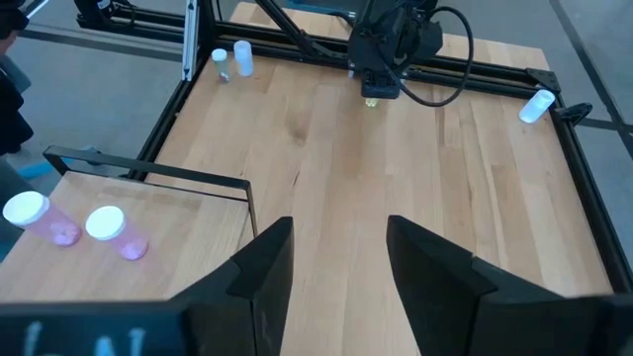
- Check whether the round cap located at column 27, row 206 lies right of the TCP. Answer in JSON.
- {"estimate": false}
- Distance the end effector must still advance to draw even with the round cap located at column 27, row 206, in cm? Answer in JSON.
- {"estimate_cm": 12.6}
